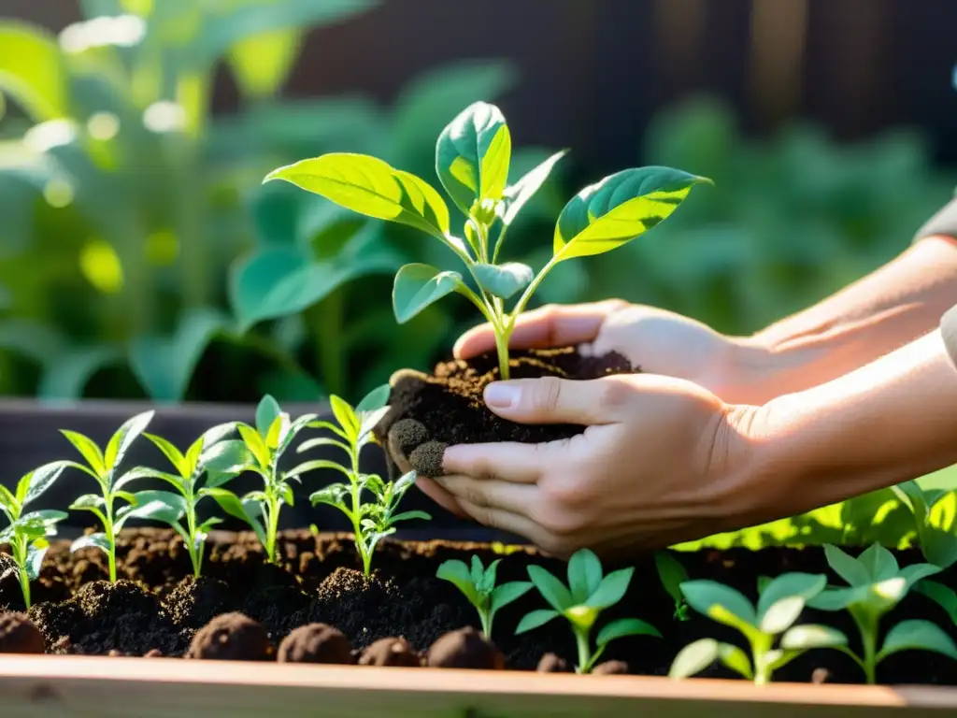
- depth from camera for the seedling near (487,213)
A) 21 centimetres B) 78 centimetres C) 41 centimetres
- B
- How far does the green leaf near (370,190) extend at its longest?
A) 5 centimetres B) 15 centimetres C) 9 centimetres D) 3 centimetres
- C
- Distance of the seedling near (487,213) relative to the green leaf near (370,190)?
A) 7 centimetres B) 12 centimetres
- A
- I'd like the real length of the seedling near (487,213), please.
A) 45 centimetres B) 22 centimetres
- B
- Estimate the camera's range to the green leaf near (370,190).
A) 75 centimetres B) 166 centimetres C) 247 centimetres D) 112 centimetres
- A
